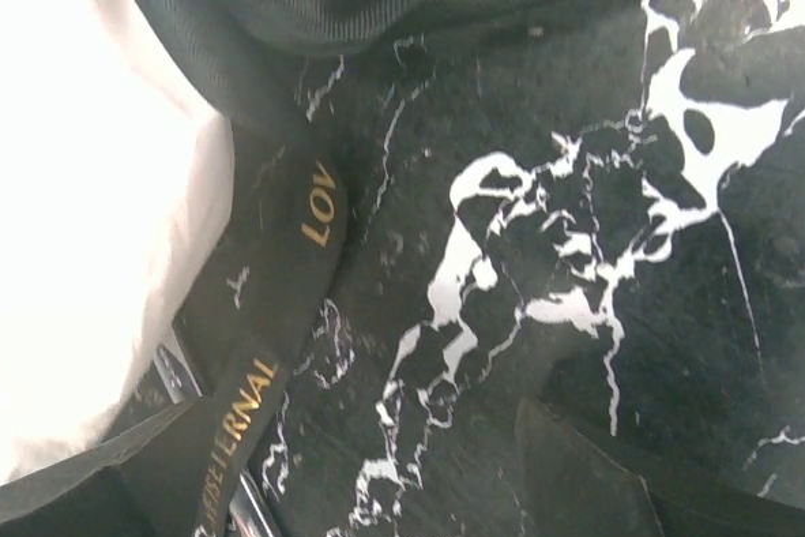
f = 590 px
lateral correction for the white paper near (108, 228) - 6.3 centimeters to the left.
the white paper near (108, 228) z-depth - 14.7 centimeters.
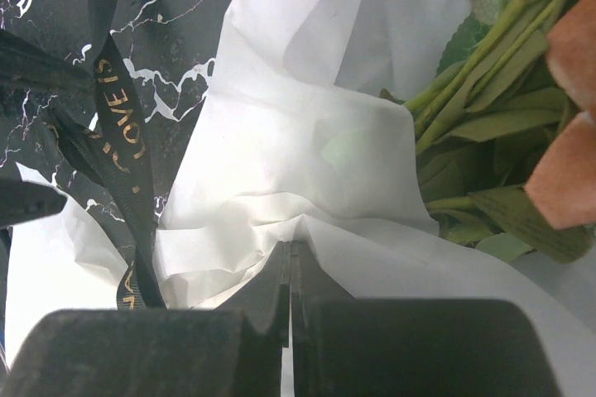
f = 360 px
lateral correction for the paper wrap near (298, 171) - 0.2 centimeters to the right.
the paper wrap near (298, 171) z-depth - 12.6 centimeters.
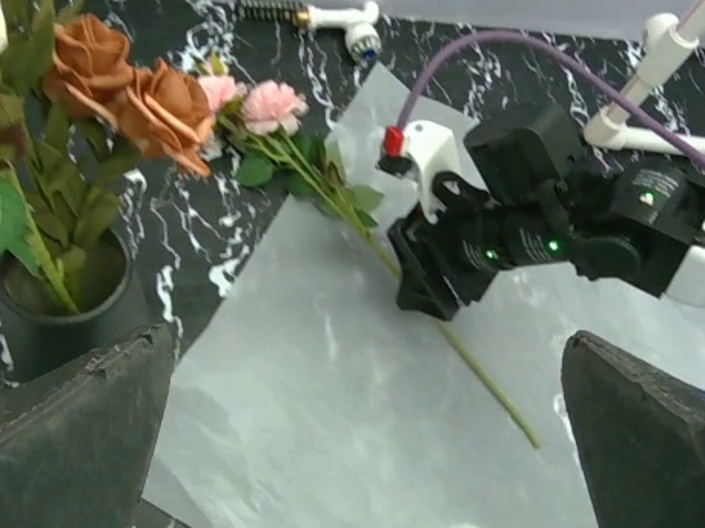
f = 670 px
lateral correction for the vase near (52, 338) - 17.3 centimeters to the left.
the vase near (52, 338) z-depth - 36.2 centimeters.
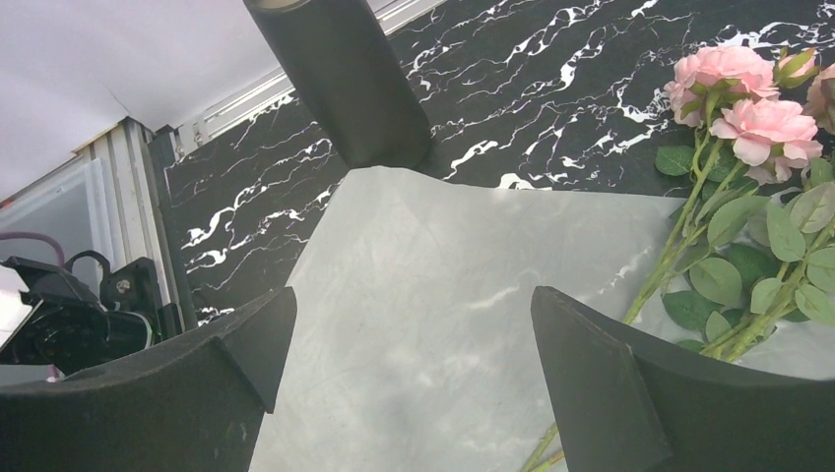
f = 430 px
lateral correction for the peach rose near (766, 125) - 26.1 centimeters to the right.
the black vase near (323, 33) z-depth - 28.4 centimeters.
